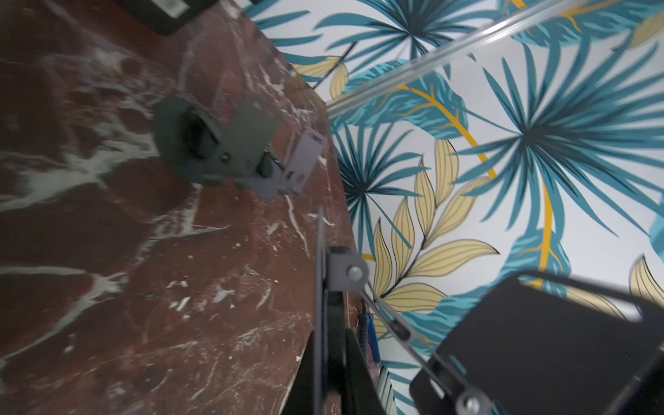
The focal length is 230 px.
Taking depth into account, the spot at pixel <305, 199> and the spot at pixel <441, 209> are 38 cm apart.
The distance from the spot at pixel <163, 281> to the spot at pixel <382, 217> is 57 cm.
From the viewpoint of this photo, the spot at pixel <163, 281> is 18 cm away.
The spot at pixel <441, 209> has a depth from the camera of 61 cm.
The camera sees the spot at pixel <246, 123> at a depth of 20 cm.
